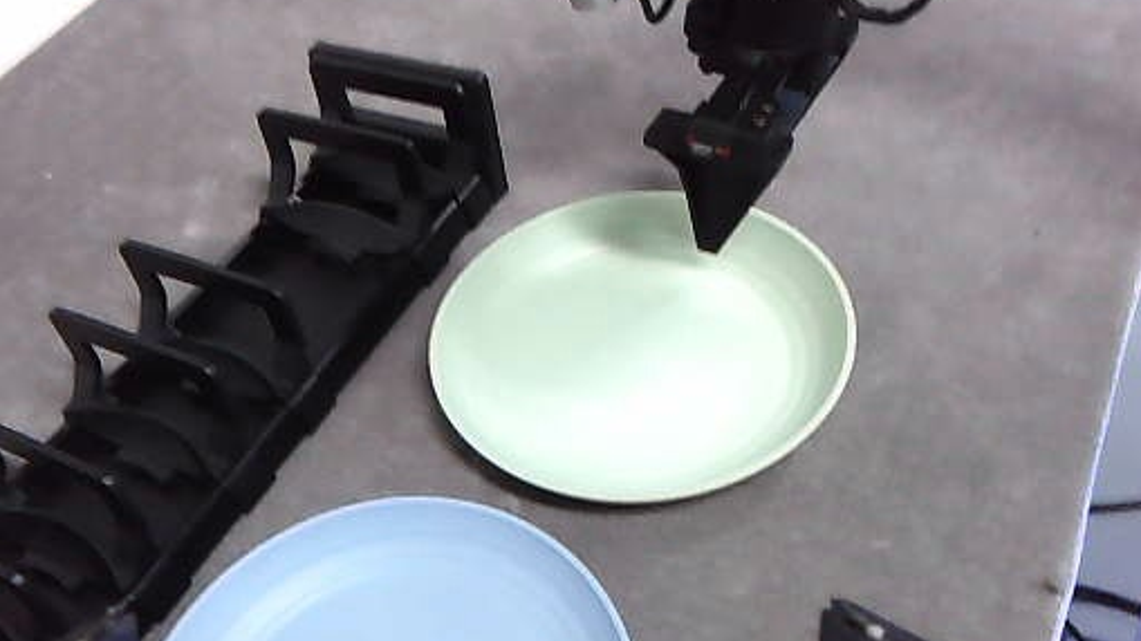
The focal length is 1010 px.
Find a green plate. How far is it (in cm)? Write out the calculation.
Location: (615, 364)
Edges: (434, 381), (852, 312)
Size in pixels = sqrt((852 - 434)**2 + (381 - 312)**2) = 424 px
Physical size ~ 20.0 cm
Distance = focal length * physical size / size in pixels = 1010 * 20.0 / 424 = 47.6 cm
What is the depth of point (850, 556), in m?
0.417
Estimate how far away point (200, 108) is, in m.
0.709
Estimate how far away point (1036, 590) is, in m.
0.395
